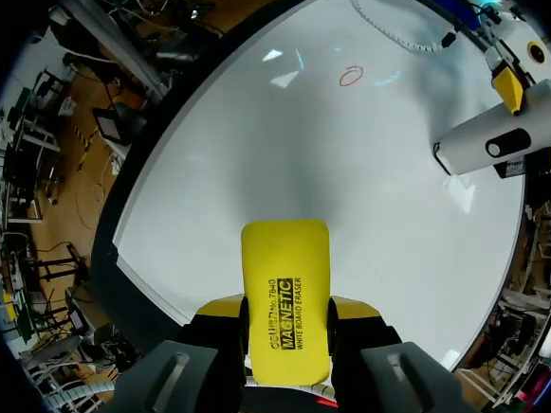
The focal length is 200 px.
Question: Is point x=121, y=242 more than 50 centimetres from where the picture was taken? Answer yes or no.
Answer: no

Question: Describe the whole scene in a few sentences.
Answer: A dark two-fingered gripper holds a yellow magnetic eraser over a glossy white board with a small red mark on it. A light grey robotic-looking part with a yellow piece reaches in from the upper right. Around the board is a cluttered workspace with a wooden-looking floor, cables and equipment.

Question: Estimate depth: the whiteboard at pixel x=266, y=161. (in centimetres) Digits only.
Answer: 20.0

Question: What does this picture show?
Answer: It shows a gripper holding a yellow whiteboard eraser above a white board in a cluttered workspace.

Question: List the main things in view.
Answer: Gripper, yellow eraser, whiteboard, red mark, cables, grey robotic-looking part

Question: At what distance from the camera does the eraser at pixel x=284, y=294 appear (centimetres)? Digits only.
Answer: 9.1

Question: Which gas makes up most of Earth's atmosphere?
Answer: Nitrogen

